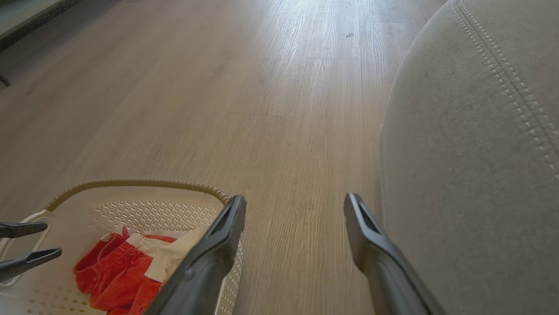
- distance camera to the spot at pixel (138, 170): 58.7 cm
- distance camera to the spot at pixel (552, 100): 13.7 cm
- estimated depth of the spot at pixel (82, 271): 37.6 cm
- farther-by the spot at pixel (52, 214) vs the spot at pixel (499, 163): 19.2 cm
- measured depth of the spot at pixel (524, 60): 16.5 cm
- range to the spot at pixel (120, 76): 86.4 cm
